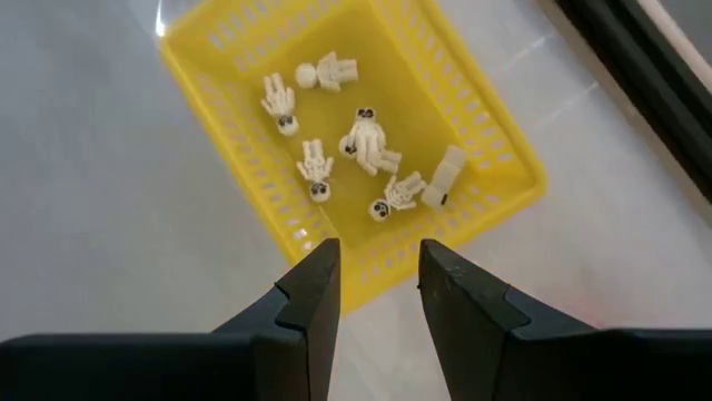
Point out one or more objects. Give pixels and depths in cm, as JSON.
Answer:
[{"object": "yellow basket", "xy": [223, 123], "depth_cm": 17.0}]

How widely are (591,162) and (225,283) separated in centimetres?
22.5

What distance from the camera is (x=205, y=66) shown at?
180 mm

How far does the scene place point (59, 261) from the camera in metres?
0.235

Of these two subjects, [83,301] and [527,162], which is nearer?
[527,162]

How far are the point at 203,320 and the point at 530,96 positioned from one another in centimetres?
23.6

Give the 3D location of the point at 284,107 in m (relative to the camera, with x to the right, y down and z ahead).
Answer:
(-0.039, -0.050, 0.202)

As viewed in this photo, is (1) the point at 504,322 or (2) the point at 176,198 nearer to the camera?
(1) the point at 504,322

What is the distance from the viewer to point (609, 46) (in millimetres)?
190

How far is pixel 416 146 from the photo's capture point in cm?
20.4

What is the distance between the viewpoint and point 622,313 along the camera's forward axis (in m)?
0.201

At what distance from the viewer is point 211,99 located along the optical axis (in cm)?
17.2

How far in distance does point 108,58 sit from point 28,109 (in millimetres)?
65

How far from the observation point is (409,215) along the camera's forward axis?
200 millimetres

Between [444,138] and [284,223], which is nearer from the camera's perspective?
[284,223]

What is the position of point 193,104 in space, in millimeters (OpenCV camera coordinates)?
(-72, -42, 162)

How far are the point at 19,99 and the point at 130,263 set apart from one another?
0.429ft

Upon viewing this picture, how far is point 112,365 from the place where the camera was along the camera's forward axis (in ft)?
0.110
